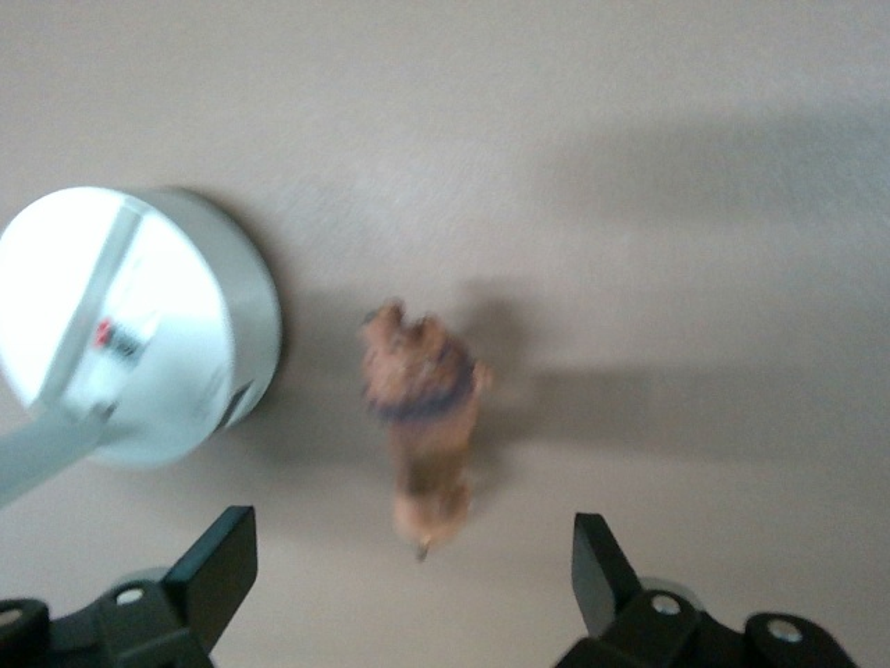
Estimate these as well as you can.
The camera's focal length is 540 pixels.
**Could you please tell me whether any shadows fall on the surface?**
Yes, there are shadows.

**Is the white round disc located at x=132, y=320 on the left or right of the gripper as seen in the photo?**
Left.

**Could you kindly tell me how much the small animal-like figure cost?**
I'm sorry, but I can't tell its price from the photo.

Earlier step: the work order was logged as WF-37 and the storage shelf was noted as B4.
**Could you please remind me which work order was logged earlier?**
Work order WF-37.

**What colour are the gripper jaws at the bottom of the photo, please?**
The gripper jaws are black.

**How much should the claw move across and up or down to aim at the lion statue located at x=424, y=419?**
Right: 0.3 centimetres, then up: 3.8 centimetres.

